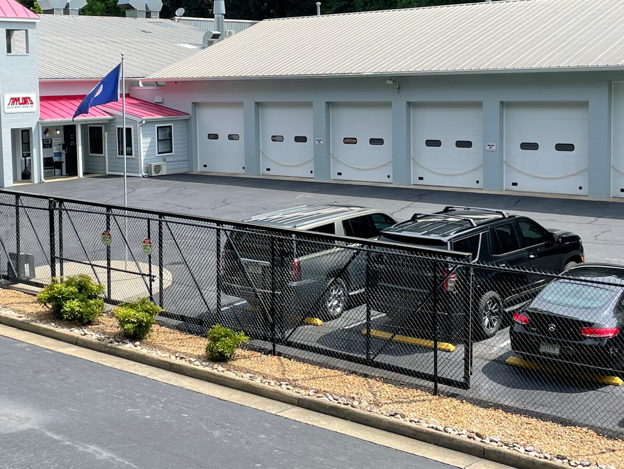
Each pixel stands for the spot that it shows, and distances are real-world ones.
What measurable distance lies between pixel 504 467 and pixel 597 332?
2.90m

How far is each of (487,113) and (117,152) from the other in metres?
15.4

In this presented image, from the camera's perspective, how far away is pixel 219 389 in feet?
42.8

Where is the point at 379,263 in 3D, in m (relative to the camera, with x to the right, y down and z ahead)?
(0.93, 0.40, 13.88)

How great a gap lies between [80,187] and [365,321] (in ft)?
74.4

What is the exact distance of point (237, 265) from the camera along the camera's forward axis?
15021 mm

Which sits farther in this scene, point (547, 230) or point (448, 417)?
point (547, 230)

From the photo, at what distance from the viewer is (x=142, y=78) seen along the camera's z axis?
133 feet

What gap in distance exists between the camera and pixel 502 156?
1248 inches

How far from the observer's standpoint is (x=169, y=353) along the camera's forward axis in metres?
14.4

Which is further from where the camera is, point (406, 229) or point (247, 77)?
point (247, 77)

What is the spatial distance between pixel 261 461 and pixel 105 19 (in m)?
43.4

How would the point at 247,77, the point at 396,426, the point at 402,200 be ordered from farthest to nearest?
1. the point at 247,77
2. the point at 402,200
3. the point at 396,426

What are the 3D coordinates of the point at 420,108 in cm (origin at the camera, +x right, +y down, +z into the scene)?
(368, -432, 3357)

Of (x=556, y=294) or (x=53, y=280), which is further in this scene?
(x=53, y=280)

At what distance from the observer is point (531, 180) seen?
103 feet

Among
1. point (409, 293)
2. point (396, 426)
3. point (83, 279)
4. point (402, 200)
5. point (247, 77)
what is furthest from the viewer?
point (247, 77)

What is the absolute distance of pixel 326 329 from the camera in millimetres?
15068

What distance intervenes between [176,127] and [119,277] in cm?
2163

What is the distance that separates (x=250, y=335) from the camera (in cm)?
1478

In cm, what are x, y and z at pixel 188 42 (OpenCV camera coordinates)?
(-633, -983, 4904)

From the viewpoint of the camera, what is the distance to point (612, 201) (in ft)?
96.4

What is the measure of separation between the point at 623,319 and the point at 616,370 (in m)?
0.67
